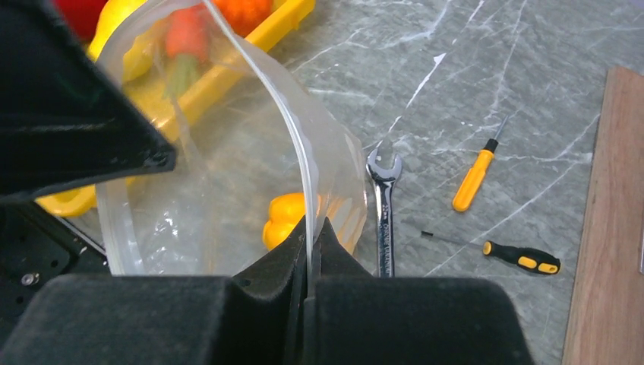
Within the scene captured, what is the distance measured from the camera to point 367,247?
0.362 meters

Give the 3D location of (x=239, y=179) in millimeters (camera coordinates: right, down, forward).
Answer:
(-97, -2, 362)

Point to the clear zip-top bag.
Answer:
(228, 190)

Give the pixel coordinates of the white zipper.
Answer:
(296, 144)

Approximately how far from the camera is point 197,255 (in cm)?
33.8

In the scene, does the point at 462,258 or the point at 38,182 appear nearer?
the point at 38,182

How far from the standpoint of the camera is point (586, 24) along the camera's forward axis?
18.61 inches

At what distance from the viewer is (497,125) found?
41.7 cm

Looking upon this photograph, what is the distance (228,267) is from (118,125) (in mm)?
230

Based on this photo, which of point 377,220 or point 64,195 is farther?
point 377,220

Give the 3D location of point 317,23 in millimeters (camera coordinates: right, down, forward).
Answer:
(-13, -200, 418)

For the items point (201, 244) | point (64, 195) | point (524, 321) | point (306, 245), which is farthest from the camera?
point (524, 321)

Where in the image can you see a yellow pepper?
(282, 219)

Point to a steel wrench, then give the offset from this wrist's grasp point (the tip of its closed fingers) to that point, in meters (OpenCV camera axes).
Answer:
(383,205), offset (0.069, 0.009, 0.222)

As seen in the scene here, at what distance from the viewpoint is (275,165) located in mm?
370

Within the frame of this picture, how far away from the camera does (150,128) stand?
0.153 meters

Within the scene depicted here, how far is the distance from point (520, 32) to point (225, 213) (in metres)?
0.460

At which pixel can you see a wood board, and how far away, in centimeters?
(619, 190), 40.3 centimeters

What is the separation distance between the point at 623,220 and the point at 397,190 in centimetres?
28.0

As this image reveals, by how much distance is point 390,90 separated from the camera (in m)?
0.410

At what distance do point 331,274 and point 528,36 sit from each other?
1.697ft

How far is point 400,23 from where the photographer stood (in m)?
0.434
